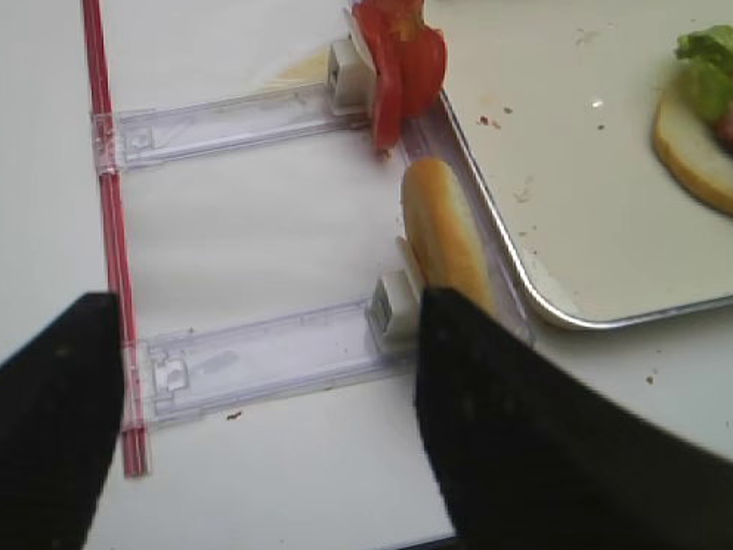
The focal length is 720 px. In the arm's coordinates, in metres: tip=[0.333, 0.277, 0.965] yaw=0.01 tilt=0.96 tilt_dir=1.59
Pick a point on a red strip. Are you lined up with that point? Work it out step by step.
Red strip: at (114, 231)
Where the gripper would land if lowered straight down: (272, 528)
Offset right in the image ≈ -0.080 m
Offset up in the image ≈ 0.139 m
Image right, in the arm's axes = (cos(yaw), sin(yaw)) = (cos(0.01), sin(0.01)) = (1.000, 0.010)
Image up, in the arm's axes = (-sin(yaw), cos(yaw)) = (-0.010, 1.000)
Move = offset right · image right + offset up · image up = -0.080 · (1.000, 0.010) + 0.139 · (-0.010, 1.000) = (-0.081, 0.138) m
New position = tip + move = (0.333, 0.277) + (-0.081, 0.138) = (0.252, 0.415) m
Distance to move = √((-0.081)² + 0.138²) = 0.160 m
Lined up (within 0.02 m)? 0.160 ≥ 0.02, so no
